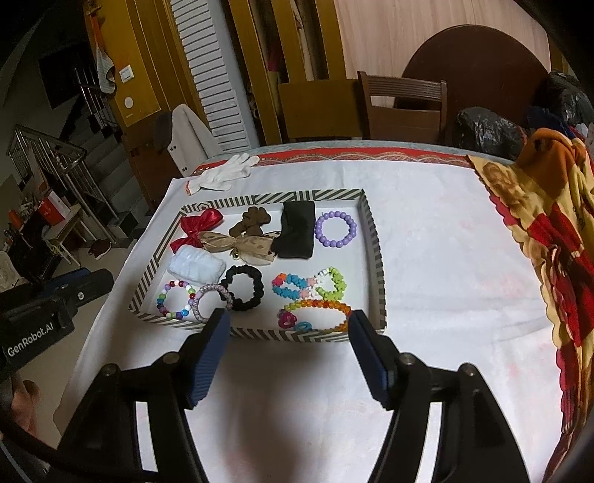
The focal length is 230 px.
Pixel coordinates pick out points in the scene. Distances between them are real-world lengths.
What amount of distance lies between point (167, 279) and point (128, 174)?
263.6 cm

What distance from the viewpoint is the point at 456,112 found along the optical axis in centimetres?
59.1

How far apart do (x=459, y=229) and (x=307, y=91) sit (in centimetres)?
83.0

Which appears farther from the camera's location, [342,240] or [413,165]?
[413,165]

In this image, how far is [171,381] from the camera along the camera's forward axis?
0.203ft

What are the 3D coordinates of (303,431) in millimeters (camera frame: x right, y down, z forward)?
(16, 173, 173)

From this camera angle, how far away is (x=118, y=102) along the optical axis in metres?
0.762

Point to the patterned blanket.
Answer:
(549, 237)

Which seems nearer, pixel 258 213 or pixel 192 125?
pixel 258 213

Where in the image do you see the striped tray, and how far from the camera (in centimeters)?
(375,237), 27.1 centimeters

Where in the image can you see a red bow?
[196,228]

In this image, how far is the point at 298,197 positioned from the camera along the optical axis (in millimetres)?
361

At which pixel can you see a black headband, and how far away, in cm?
(295,230), 30.7 cm

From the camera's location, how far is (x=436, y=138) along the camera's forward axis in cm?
73.2

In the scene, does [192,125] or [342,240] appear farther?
[192,125]

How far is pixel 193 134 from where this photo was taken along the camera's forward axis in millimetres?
861

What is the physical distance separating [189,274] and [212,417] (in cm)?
18.8

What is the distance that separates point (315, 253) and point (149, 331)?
268 mm

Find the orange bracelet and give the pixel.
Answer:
(323, 305)

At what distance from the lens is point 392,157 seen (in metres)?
0.460

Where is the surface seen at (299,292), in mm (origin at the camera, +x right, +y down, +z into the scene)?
(15, 47, 276)

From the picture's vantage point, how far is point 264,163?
0.529m
